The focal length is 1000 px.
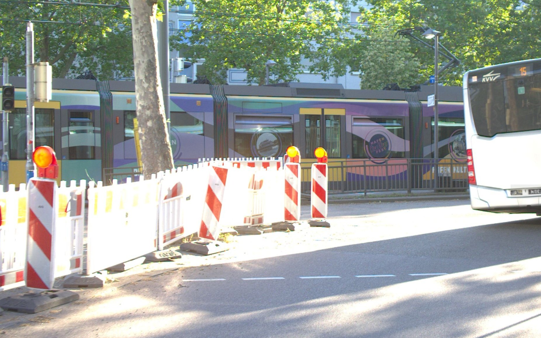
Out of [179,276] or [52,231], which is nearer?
[52,231]

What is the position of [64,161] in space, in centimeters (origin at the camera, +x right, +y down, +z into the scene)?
(-514, -18, 2499)

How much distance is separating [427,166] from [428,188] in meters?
3.08

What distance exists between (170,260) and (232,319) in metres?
3.68

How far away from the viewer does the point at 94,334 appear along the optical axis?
8.27 m

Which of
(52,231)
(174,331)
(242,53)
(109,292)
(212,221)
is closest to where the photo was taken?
(174,331)

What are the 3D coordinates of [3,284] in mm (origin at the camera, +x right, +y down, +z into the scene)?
(-2413, 1039, 9060)

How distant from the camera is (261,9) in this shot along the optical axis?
52596mm

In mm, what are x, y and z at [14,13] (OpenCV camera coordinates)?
(-11210, -6760, 43811)

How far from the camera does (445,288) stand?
36.8 feet

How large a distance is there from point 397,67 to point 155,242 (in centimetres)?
2710

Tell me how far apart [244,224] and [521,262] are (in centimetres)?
453

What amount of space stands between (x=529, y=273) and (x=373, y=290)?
8.84ft

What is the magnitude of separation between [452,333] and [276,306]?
1.87 meters

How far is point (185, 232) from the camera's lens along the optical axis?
1346cm

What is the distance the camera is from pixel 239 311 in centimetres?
947

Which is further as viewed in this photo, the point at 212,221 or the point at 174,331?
the point at 212,221

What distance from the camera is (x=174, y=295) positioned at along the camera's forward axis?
1036 cm

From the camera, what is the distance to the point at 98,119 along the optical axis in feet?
83.9

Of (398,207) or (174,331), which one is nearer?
(174,331)

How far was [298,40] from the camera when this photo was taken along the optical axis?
47.9 meters

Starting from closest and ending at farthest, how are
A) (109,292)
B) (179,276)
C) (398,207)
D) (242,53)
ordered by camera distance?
(109,292) → (179,276) → (398,207) → (242,53)

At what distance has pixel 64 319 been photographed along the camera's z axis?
354 inches
